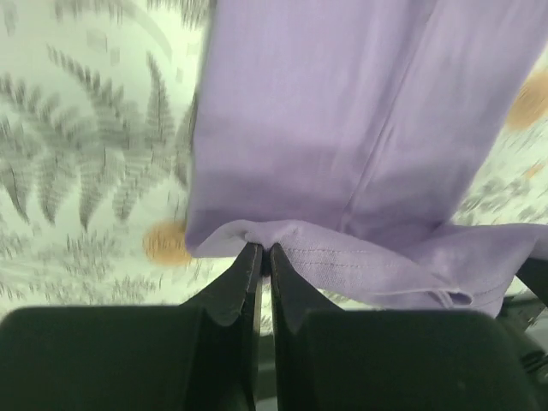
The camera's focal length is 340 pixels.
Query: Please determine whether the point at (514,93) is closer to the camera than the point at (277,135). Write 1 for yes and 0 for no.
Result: 0
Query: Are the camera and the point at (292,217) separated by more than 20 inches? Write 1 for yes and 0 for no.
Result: 0
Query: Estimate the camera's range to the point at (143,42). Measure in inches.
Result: 6.3
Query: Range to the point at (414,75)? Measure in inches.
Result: 8.4
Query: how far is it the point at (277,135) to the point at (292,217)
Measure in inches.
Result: 2.5
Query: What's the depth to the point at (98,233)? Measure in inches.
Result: 8.3
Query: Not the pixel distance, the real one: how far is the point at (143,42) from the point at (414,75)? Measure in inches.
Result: 6.4
